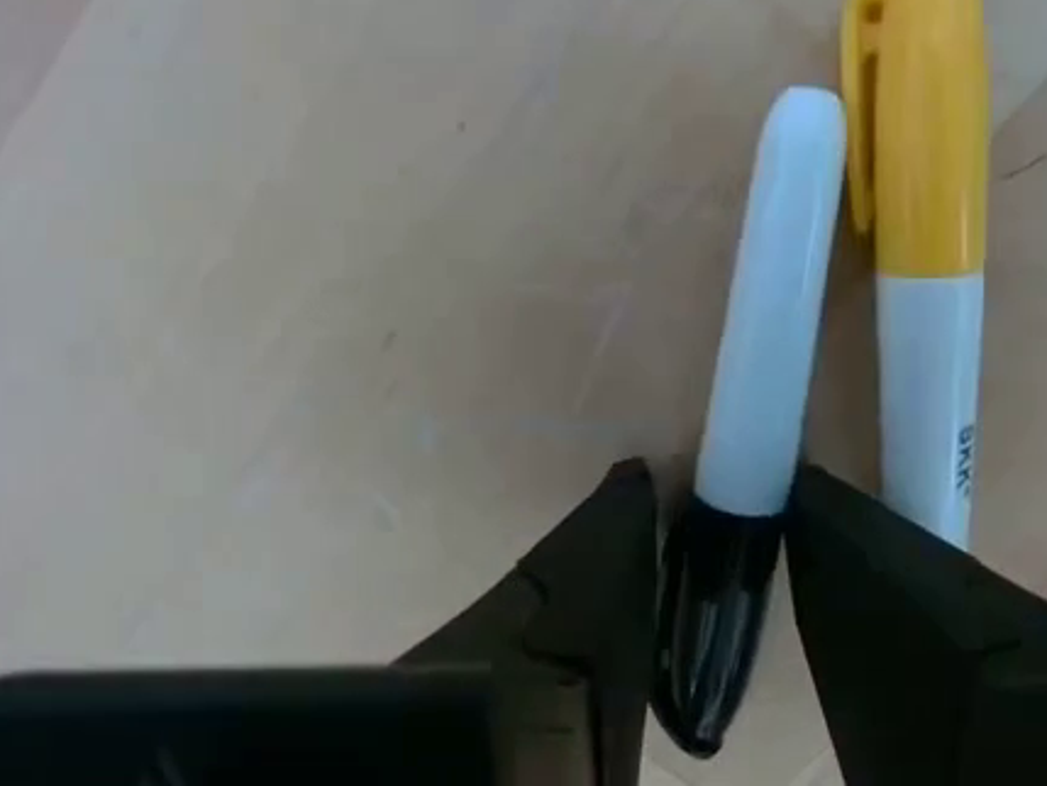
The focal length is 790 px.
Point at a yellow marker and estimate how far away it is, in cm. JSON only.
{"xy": [916, 81], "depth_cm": 8.0}
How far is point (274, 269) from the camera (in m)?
0.096
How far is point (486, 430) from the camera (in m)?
0.102
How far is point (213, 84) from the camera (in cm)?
8.9
